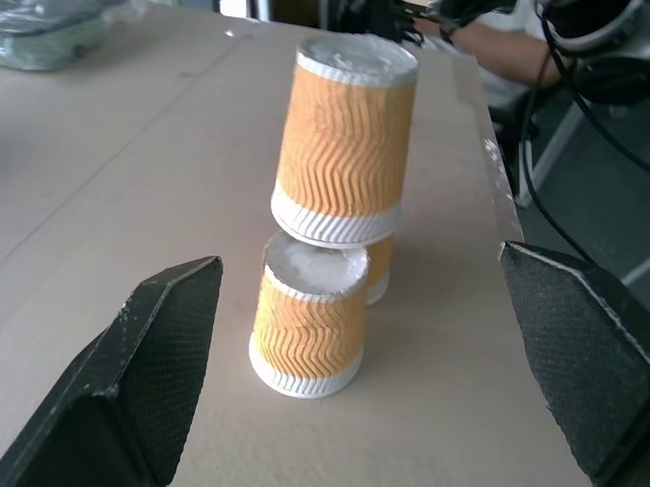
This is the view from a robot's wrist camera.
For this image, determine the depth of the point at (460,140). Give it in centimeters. 47.0
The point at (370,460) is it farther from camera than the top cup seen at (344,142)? Yes.
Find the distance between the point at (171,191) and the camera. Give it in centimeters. 35.0
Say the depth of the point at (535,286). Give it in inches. 3.3
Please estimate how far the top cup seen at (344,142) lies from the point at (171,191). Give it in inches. 9.1
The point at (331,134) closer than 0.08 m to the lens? No.
